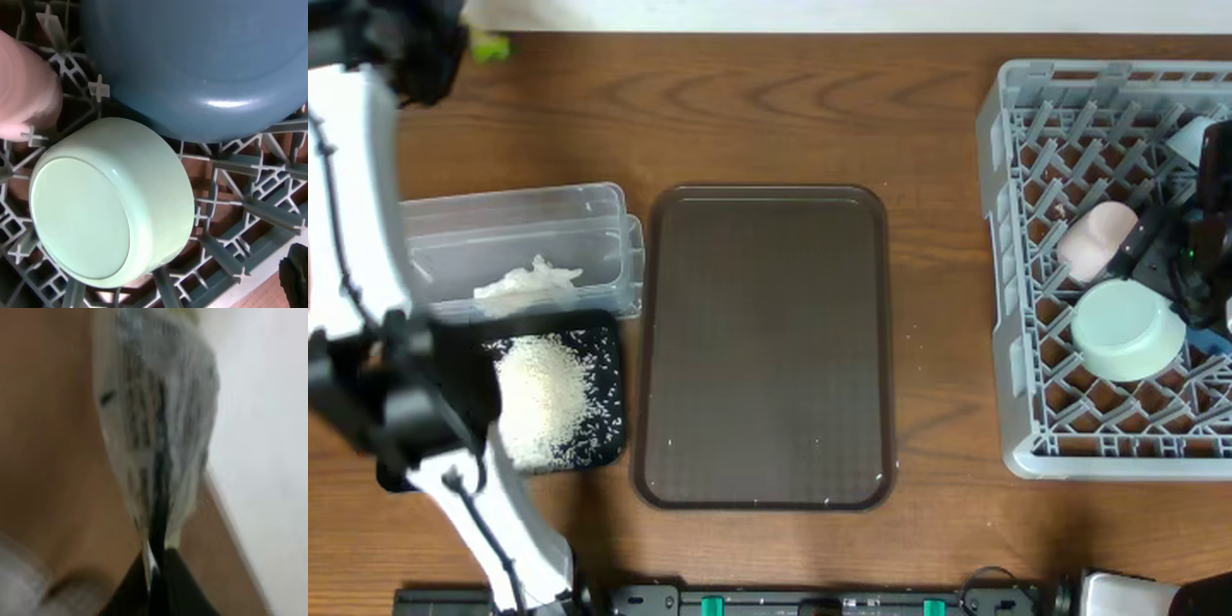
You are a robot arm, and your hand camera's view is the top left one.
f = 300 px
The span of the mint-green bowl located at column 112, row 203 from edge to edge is 4.3 inches.
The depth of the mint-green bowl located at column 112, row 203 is 6.7 inches.
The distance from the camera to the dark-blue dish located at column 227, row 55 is 7.3 inches.
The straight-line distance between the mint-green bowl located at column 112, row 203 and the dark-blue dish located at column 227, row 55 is 4.5 inches.
